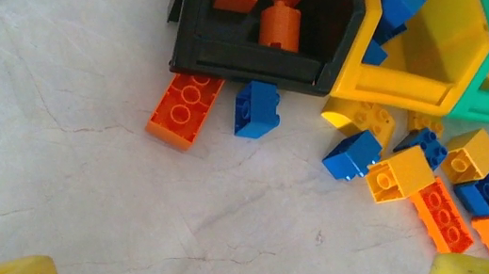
Input: If the aim is to nudge the orange lego seen at 179,117 so it ends up further from the blue brick seen at 256,119, should the gripper contact the orange lego seen at 179,117 on its left or right side from the camera's perspective?
Output: Right
Input: If the photo is rotated 180 degrees, on which side of the orange lego seen at 179,117 does the blue brick seen at 256,119 appear, right or left?
Output: Left
